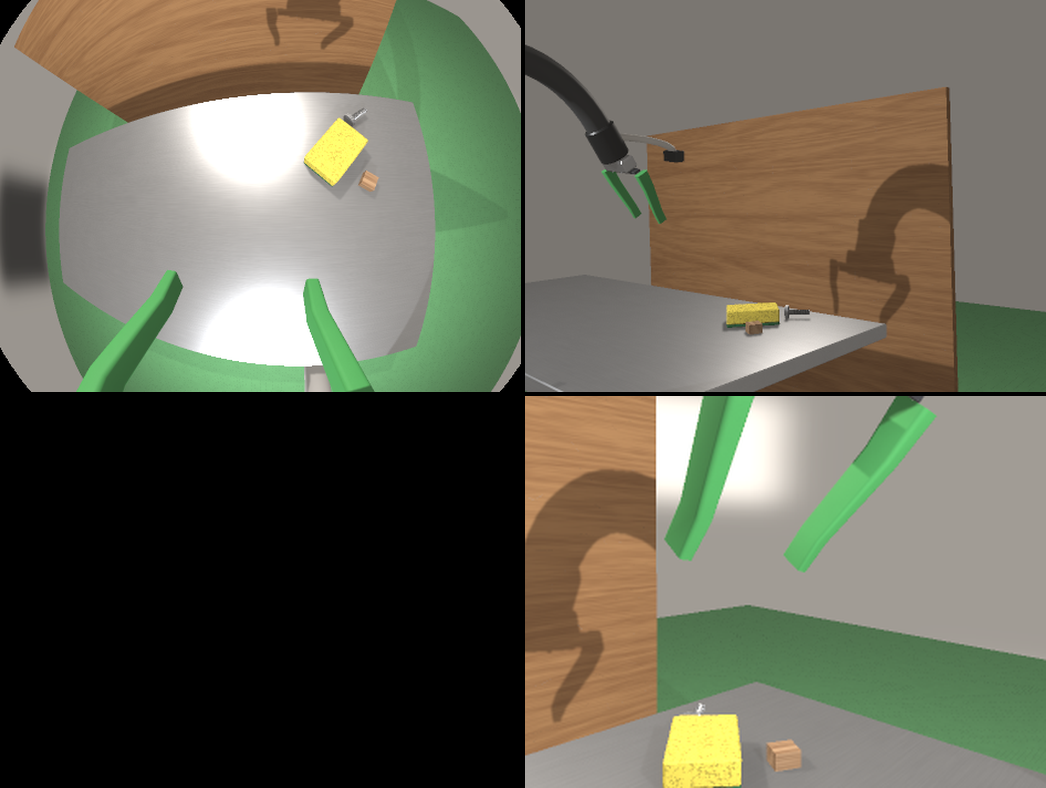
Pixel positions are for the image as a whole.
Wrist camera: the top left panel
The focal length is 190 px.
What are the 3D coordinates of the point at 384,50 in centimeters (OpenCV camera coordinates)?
(129.4, -154.1, 128.0)

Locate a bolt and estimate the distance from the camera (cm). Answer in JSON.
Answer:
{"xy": [352, 117], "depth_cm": 32.9}

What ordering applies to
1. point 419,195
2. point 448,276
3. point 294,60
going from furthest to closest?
point 448,276 > point 294,60 > point 419,195

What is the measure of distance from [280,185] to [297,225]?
0.269ft

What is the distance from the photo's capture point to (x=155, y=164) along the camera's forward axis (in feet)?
1.385

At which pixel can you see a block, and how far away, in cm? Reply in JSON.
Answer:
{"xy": [368, 181], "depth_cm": 31.6}

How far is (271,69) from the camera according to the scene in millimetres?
637

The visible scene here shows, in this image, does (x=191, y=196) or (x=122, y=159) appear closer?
(x=191, y=196)

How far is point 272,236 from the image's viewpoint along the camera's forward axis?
0.352m

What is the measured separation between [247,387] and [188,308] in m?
1.582

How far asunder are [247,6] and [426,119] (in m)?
1.702

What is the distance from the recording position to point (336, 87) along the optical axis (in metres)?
0.706

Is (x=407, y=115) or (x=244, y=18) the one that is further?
(x=244, y=18)

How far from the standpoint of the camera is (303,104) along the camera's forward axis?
37.9 centimetres

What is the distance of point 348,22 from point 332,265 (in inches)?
26.93

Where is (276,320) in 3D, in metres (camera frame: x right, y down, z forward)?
(0.030, 0.250, 0.325)

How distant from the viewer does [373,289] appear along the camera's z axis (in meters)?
0.301

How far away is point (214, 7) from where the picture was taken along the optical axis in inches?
13.57

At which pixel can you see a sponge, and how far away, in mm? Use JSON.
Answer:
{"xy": [335, 152], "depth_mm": 319}

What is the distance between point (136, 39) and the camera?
0.398 meters
